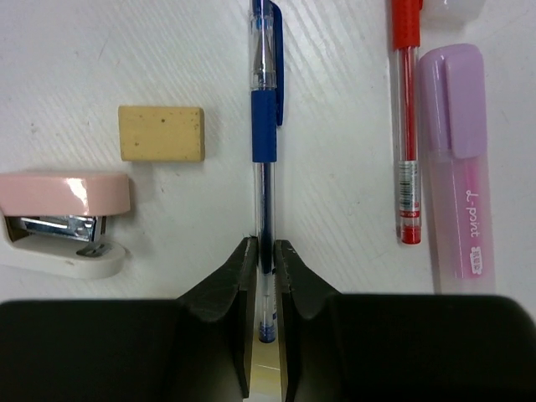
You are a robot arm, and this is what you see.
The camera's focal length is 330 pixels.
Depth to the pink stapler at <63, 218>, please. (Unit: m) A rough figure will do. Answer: Its depth is about 0.13 meters.
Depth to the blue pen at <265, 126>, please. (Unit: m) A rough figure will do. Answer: Its depth is about 0.13 meters.
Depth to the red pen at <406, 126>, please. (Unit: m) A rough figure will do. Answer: Its depth is about 0.14 meters.
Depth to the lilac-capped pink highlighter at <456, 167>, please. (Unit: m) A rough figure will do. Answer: Its depth is about 0.14 meters.
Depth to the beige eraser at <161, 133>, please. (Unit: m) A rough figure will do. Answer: Its depth is about 0.13 meters.
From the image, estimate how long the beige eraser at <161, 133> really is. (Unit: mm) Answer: 33 millimeters.
